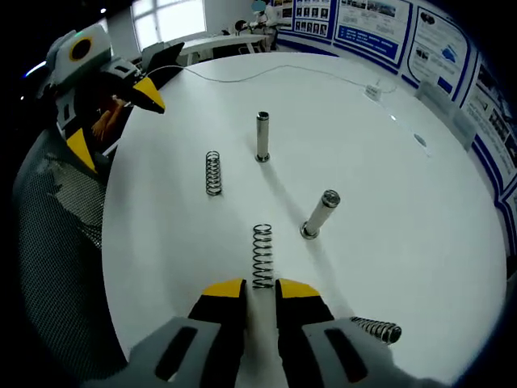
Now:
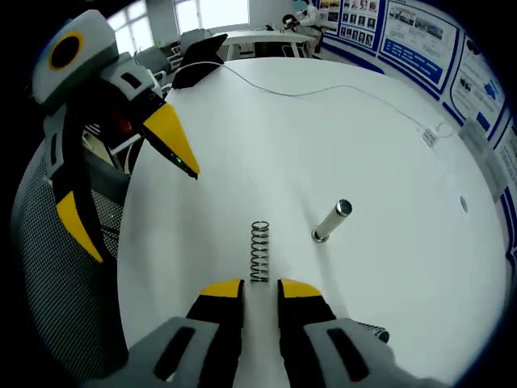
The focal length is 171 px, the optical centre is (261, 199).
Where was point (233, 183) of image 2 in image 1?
[195, 139]
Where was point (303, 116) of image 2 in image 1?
[250, 92]
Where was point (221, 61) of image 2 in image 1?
[182, 66]
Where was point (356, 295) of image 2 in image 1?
[310, 197]
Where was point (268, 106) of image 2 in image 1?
[222, 90]
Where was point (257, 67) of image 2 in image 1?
[214, 66]
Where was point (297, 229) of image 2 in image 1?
[246, 156]
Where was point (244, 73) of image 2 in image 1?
[203, 72]
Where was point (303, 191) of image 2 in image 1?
[249, 133]
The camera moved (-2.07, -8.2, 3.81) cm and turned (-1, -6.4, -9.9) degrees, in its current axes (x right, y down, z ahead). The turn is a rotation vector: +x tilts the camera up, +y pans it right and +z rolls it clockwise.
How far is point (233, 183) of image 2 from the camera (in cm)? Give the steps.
Match in image 1: (195, 139)
Lens distortion: too large to triangulate
Depth: about 18.3 cm
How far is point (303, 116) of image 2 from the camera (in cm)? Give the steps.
Match in image 1: (250, 92)
Lens distortion: too large to triangulate
Depth: about 24.6 cm
